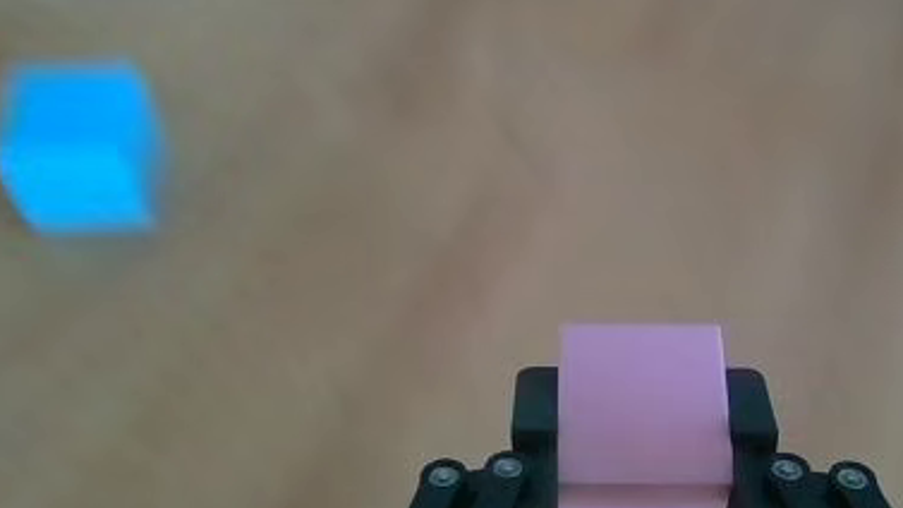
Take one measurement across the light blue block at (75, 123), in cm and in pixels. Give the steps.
Real span: about 4.5 cm
Edge pixels: (75, 63), (75, 231)
Span in pixels = 231 - 63 = 168 px
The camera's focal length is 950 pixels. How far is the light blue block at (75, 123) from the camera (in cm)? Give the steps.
Distance from the camera = focal length * real span / span in pixels = 950 * 4.5 / 168 = 25.4 cm
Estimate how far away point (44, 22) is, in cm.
30.7
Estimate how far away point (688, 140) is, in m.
0.299
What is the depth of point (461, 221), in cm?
26.9
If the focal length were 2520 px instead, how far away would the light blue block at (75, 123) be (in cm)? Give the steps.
Distance from the camera = focal length * real span / span in pixels = 2520 * 4.5 / 168 = 67.5 cm
